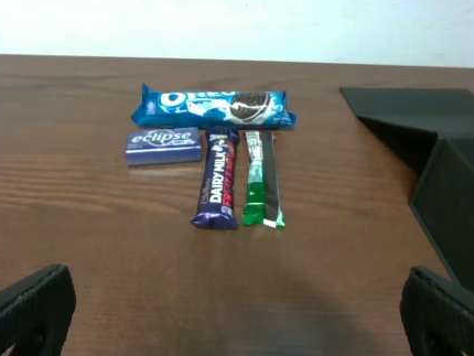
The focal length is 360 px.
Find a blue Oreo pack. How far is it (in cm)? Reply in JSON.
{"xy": [252, 109], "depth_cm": 40.9}
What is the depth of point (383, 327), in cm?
25.0
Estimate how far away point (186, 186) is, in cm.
36.0
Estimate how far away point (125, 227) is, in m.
0.32
